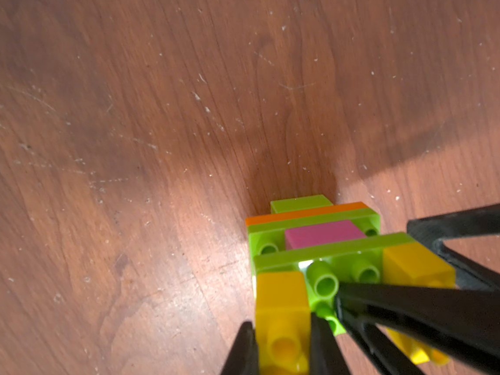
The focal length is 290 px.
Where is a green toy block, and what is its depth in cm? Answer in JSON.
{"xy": [307, 202], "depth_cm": 16.3}
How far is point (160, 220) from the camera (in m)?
0.162
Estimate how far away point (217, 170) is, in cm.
16.3
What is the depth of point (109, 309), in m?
0.167
